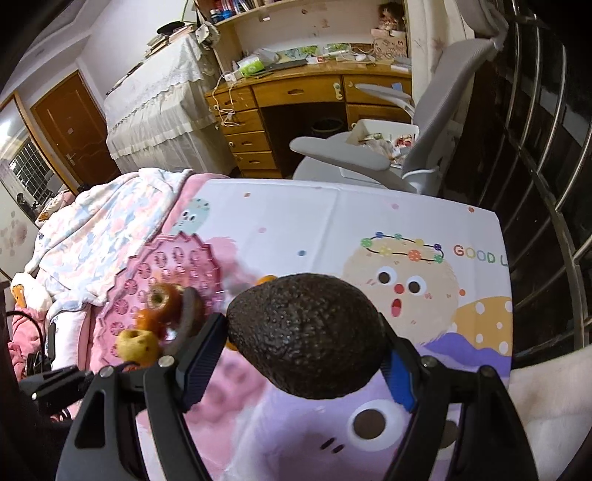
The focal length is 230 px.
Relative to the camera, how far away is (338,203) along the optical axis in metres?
0.393

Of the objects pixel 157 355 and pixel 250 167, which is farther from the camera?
pixel 250 167

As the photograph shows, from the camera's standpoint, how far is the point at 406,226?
336mm

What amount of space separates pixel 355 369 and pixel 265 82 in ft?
4.238

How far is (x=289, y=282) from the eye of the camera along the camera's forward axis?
3.84 inches

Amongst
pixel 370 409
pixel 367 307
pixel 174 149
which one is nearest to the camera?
pixel 367 307

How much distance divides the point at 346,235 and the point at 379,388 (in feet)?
0.753

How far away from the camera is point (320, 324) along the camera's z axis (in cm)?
7.9

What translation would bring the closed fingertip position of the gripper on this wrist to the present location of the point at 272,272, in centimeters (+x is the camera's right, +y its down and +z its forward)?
(-3.9, -1.1, 21.5)

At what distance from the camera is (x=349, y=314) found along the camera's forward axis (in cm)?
8.0

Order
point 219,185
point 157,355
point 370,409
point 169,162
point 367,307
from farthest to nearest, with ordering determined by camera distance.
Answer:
point 169,162, point 219,185, point 157,355, point 370,409, point 367,307

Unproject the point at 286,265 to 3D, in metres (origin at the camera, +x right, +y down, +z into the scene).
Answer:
(-0.016, 0.015, 0.346)

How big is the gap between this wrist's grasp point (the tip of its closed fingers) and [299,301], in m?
0.046

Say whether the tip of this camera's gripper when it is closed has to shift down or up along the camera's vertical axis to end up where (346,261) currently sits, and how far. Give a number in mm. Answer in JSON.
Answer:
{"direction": "up", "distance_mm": 27}

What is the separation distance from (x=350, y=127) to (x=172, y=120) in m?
1.172

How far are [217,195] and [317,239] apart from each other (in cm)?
27.8

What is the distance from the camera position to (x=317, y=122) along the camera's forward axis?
1475 millimetres

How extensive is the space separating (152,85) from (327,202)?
1775 millimetres

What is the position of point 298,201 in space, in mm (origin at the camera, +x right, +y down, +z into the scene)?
(3, -100, 416)

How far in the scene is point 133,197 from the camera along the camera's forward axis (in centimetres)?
87.7

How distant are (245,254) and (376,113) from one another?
98.0 centimetres

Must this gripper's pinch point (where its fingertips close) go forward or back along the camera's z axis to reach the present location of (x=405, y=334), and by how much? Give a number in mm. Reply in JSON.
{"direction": "forward", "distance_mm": 121}

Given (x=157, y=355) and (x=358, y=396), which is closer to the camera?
(x=358, y=396)

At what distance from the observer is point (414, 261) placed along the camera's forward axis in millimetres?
301

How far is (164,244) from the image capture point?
350 millimetres

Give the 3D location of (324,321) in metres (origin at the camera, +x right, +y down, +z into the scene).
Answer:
(0.010, 0.024, 0.080)
